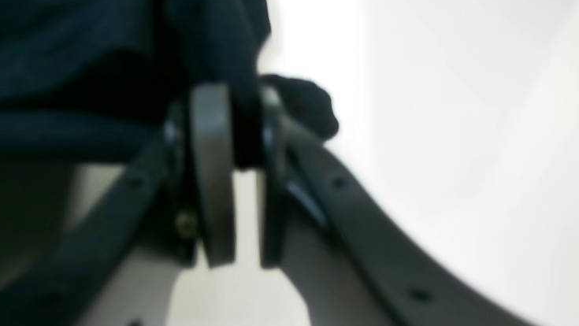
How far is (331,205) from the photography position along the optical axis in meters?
0.077

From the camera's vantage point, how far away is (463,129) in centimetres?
24.9

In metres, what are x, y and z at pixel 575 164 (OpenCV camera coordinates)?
(0.159, 0.000, 0.261)

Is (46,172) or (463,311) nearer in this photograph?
(463,311)

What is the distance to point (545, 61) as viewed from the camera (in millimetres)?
274

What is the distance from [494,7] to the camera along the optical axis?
27.5cm

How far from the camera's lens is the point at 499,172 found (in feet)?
0.811

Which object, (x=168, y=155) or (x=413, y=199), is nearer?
(x=168, y=155)

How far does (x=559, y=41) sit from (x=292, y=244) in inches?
10.40

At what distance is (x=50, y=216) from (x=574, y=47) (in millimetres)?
309

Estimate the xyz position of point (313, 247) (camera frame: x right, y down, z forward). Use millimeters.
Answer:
(4, 16, 82)

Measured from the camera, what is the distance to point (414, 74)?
25.0 cm

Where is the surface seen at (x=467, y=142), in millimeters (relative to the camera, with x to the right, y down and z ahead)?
(96, -12, 247)

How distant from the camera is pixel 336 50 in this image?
242 mm

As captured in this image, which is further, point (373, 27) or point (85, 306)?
point (373, 27)

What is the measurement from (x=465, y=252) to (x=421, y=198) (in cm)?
3.4

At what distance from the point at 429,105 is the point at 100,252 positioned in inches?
8.53

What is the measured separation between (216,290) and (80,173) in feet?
0.264

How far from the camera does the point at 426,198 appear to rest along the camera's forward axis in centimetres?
23.4

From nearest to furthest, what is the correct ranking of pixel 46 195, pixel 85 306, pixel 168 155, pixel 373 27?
pixel 85 306 → pixel 168 155 → pixel 46 195 → pixel 373 27

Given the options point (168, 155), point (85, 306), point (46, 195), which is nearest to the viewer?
point (85, 306)

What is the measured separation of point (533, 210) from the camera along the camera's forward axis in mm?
248

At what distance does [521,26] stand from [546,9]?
25 millimetres
